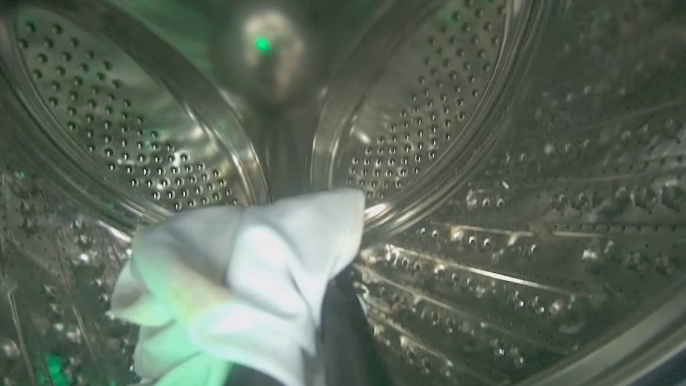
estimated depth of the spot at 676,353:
13.4 centimeters
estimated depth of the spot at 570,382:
16.5 centimeters
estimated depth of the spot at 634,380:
14.3 centimeters
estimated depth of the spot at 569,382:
16.6 centimeters
